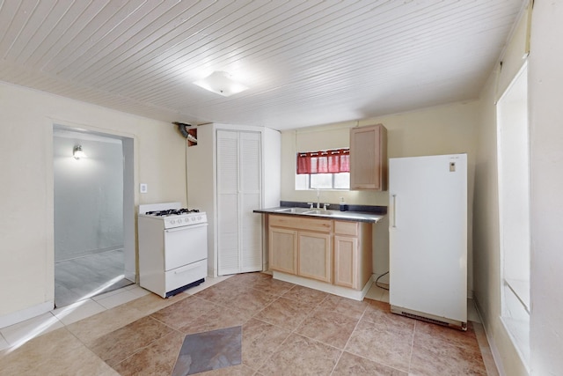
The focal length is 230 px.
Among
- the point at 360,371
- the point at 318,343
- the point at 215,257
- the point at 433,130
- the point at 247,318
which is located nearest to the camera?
the point at 360,371

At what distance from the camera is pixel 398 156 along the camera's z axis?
10.2ft

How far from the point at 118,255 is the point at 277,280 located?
3.35 m

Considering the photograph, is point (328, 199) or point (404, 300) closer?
point (404, 300)

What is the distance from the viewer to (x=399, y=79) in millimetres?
2146

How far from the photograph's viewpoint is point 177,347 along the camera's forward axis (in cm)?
195

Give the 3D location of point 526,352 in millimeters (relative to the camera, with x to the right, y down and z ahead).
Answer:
(1371, 921, 1300)

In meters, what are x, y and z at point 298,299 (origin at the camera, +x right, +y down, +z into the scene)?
(0.21, 1.35, 2.81)

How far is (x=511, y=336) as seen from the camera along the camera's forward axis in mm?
1466

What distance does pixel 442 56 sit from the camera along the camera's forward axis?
1756 millimetres

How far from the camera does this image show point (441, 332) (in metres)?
2.15

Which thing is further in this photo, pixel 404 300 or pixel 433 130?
pixel 433 130

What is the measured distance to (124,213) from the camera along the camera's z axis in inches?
134

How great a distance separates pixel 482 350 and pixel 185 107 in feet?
12.6

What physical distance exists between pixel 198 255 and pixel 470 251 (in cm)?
340

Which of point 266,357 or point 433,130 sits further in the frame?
point 433,130

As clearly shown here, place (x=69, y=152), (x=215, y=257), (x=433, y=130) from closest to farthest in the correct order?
(x=433, y=130), (x=215, y=257), (x=69, y=152)

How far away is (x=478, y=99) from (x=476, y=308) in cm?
229

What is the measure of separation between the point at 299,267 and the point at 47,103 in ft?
11.4

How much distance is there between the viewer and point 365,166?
2973 millimetres

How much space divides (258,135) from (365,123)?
5.43ft

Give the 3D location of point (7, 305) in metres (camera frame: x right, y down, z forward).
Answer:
(-2.66, 1.14, 2.26)

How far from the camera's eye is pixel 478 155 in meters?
2.54
